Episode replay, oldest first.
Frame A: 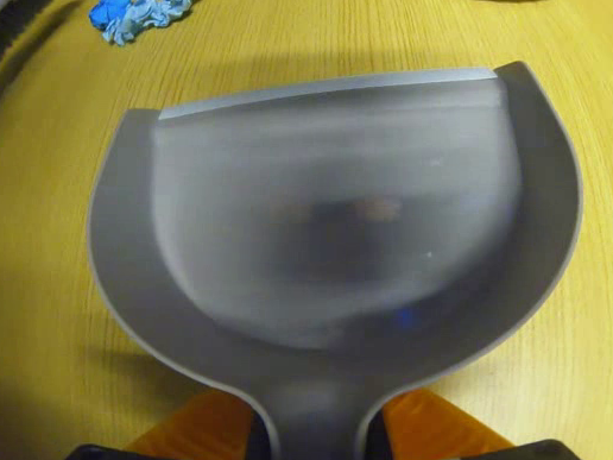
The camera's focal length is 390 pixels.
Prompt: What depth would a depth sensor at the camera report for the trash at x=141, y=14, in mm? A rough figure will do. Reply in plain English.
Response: Roughly 215 millimetres.

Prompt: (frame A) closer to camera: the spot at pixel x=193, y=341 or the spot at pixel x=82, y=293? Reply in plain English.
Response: The spot at pixel x=193, y=341, I think.

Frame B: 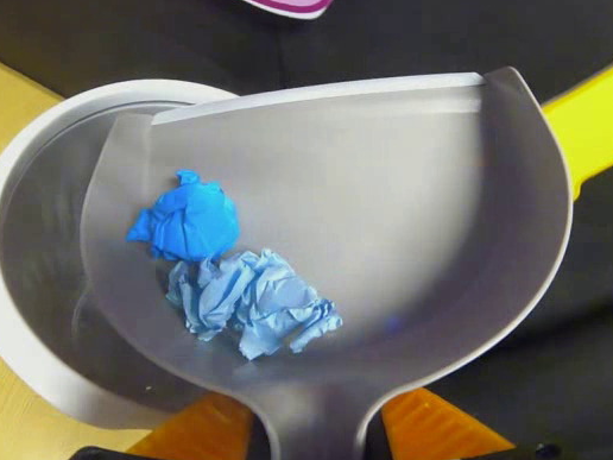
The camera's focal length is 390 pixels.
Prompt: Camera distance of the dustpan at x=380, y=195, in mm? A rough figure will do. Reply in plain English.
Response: The camera is 153 millimetres from the dustpan at x=380, y=195.

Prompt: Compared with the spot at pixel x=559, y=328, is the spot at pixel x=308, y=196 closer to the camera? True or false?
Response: true

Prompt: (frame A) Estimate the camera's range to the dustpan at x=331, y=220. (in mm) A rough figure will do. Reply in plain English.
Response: The depth is 159 millimetres.

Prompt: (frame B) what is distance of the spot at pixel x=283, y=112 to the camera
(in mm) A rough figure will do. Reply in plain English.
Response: 161 millimetres, roughly.

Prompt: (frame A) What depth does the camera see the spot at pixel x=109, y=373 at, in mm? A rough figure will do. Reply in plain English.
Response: About 163 millimetres.

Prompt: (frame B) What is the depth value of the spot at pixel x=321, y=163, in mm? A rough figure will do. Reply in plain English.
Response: The spot at pixel x=321, y=163 sits about 157 millimetres away.

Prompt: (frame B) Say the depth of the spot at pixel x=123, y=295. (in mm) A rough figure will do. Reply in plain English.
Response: Close to 135 millimetres.

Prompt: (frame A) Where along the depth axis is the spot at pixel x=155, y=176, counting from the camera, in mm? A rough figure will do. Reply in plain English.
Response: That's 176 millimetres.

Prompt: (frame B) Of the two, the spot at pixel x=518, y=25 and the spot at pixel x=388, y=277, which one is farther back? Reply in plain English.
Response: The spot at pixel x=518, y=25 is farther.

